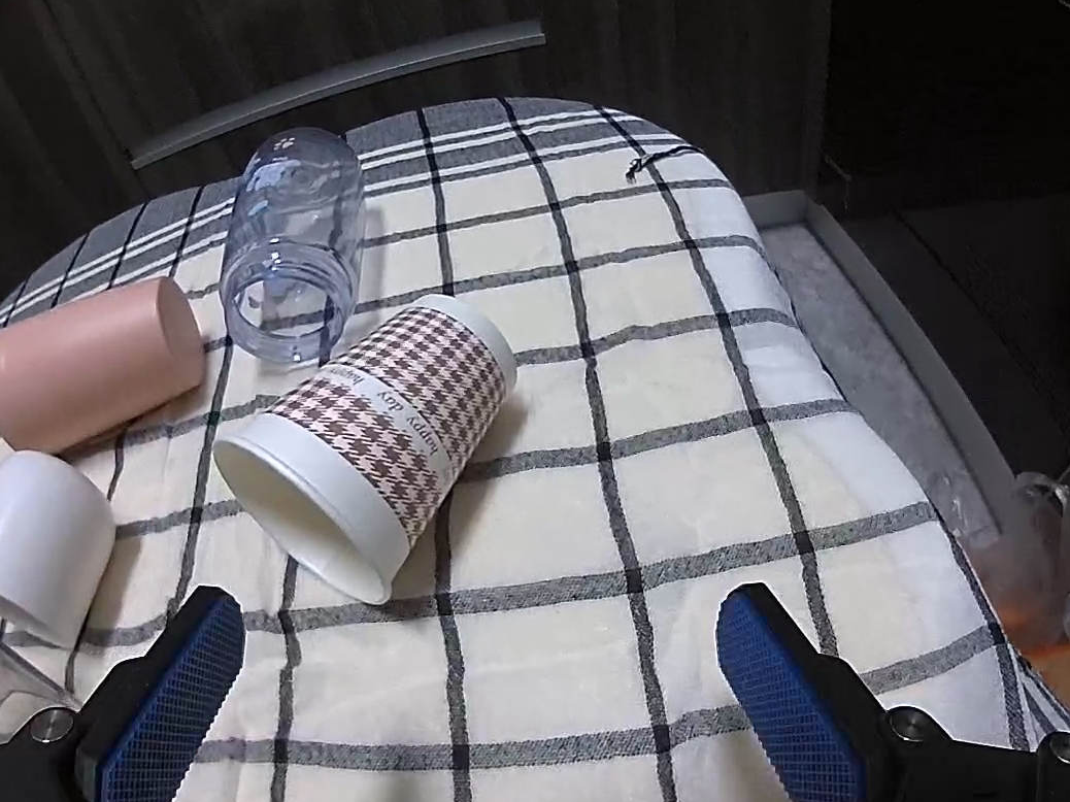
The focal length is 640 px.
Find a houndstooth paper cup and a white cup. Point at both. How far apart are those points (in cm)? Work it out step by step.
Houndstooth paper cup: pixel (368, 432), depth ≈ 18.0 cm
White cup: pixel (28, 535), depth ≈ 19.2 cm
Offset in the image plane ≈ 14.3 cm
Depth offset = 19.2 - 18.0 = 1.2 cm
Total distance = sqrt(offset in the image plane^2 + depth offset^2) = sqrt(14.3^2 + 1.2^2) = 14.4 cm
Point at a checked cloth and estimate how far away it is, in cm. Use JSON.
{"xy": [574, 741], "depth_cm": 16.7}
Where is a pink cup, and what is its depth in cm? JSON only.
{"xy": [95, 370], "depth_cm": 25.5}
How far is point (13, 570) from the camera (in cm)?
18.1
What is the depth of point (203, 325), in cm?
33.1
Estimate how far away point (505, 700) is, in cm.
18.0
